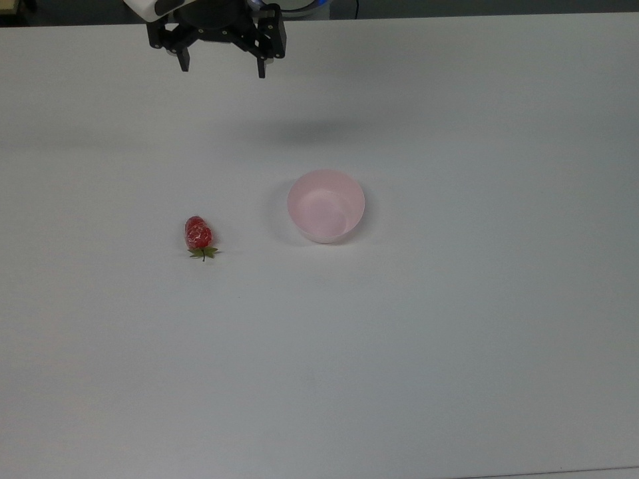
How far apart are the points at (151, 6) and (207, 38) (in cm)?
13.9
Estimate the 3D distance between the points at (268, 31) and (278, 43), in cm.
2.1
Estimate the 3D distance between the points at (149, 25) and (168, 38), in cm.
3.5
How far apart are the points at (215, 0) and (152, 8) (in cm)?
6.9
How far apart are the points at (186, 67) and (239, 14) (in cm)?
13.4
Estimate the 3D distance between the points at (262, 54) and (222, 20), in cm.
8.7
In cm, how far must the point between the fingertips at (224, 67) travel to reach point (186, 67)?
4.5
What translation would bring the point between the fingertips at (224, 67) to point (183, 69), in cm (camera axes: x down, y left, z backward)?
0.6, 4.7, 1.1
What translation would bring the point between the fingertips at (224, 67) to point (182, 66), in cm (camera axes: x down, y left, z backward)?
0.3, 4.8, 1.5
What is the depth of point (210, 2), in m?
0.56
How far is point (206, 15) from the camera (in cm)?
58.1
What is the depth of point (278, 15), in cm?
63.8
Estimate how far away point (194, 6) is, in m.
0.57
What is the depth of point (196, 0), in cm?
56.3
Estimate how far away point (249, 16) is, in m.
0.63
